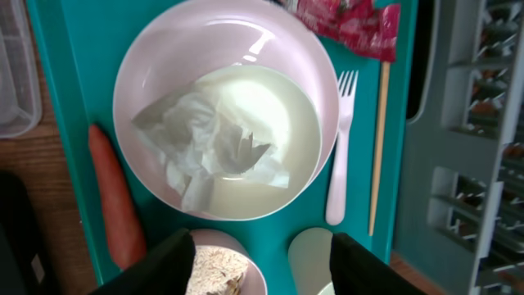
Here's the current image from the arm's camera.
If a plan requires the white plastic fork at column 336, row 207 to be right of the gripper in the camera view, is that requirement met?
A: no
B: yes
B: yes
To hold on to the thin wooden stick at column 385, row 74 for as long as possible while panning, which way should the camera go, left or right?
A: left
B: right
B: right
